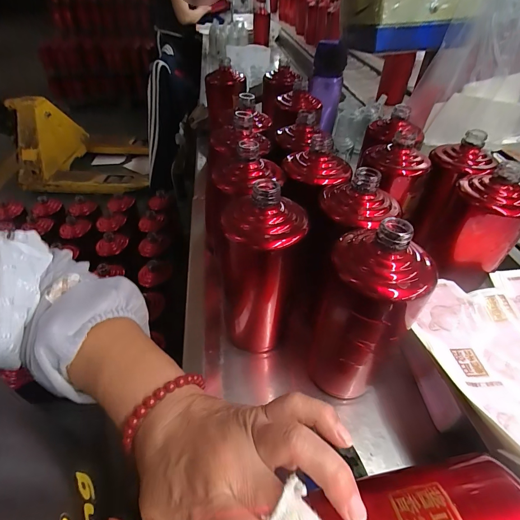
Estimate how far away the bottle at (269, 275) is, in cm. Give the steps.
Edge pixels: (277, 182), (231, 342)
True size: about 17.4 cm
Apparent size = sqrt((277 - 231)^2 + (342 - 182)^2) = 166 px
Focal length: about 320 px
Distance from the camera = focal length * true size / apparent size = 320 * 17.4 / 166 = 33.5 cm
